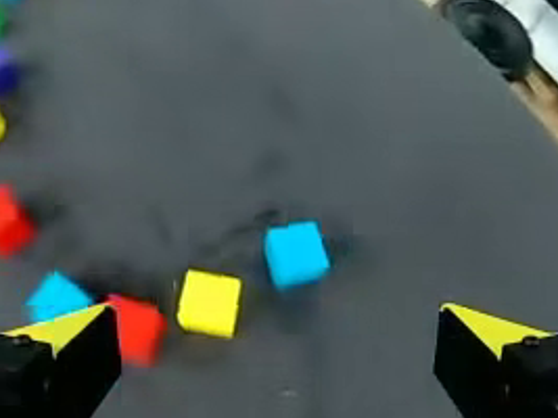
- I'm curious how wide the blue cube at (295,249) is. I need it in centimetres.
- 3.6 cm
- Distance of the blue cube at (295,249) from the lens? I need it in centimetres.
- 25.4 cm
